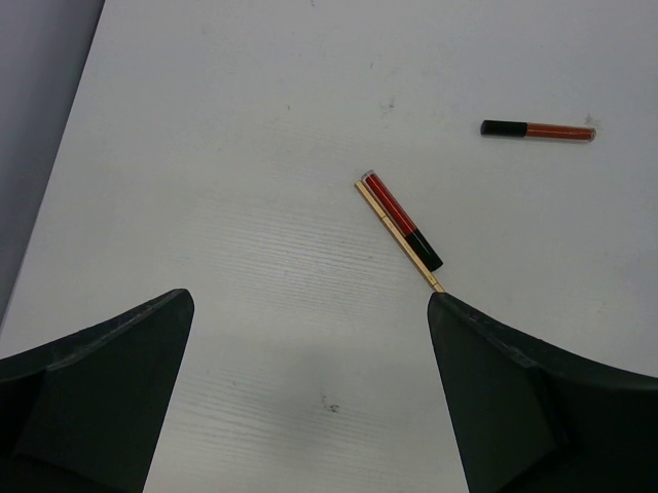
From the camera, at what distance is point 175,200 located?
35.2 cm

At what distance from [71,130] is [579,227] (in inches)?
18.41

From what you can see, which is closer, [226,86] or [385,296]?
[385,296]

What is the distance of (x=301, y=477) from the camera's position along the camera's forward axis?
32.1 centimetres

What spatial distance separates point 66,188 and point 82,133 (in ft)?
0.174

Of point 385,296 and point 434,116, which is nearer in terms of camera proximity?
point 385,296

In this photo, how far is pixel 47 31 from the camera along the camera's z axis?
37.5 cm

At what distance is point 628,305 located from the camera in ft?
1.147

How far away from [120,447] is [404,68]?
0.379 metres

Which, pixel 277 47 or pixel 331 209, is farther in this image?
pixel 277 47

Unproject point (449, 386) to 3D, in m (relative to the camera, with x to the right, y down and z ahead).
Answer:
(0.039, 0.042, 0.126)

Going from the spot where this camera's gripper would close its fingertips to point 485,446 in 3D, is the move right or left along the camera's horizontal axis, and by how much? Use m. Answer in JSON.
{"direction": "right", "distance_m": 0.045}

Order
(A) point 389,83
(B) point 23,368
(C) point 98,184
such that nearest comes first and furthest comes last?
(B) point 23,368
(C) point 98,184
(A) point 389,83

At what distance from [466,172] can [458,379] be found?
0.284m

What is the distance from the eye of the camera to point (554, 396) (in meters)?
0.069

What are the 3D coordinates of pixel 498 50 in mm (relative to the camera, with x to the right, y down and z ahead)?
(167, -195, 384)

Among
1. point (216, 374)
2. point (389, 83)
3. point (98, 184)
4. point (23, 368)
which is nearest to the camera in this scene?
point (23, 368)

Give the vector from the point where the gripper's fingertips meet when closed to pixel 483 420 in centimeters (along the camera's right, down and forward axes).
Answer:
(4.5, 2.5, -5.0)

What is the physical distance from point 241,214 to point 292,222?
0.046m

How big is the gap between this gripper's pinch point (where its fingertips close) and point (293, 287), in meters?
0.196

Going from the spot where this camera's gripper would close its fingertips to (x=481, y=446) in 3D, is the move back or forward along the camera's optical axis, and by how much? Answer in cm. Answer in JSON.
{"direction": "back", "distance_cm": 4.9}

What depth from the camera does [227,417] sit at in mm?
326

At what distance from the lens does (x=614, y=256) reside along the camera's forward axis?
0.356 metres

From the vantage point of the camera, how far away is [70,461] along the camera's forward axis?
7.9 cm

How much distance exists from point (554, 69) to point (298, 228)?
0.957 feet

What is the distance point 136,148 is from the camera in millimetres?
359

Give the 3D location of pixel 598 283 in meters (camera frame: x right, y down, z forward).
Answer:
(0.243, 0.028, 0.352)
